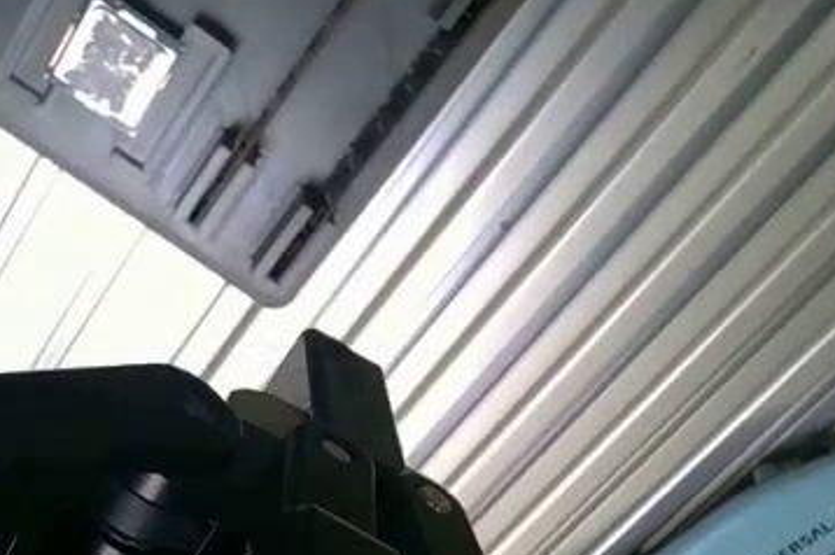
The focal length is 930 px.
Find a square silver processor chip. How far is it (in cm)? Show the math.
Pixel: (113, 59)
Endpoints: (68, 31), (159, 92)
Size in pixels = √((159 - 68)² + (92 - 31)²) = 110 px
Physical size ≈ 3.6 cm
Distance from the camera = focal length × physical size / size in pixels = 930 × 3.6 / 110 = 30.4 cm
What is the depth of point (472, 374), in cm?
39.4
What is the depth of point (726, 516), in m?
0.393
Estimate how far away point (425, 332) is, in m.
0.385
